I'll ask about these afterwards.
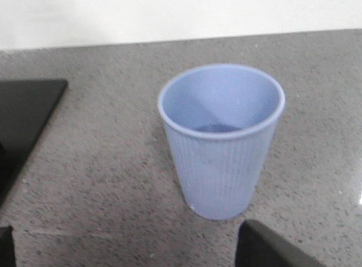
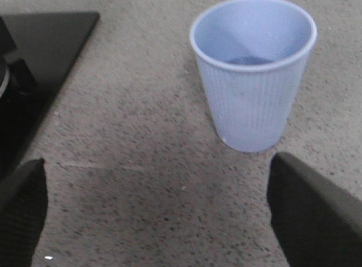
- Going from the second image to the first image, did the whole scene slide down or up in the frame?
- Down.
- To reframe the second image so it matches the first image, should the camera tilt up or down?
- Up.
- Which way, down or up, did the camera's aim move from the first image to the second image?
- Down.
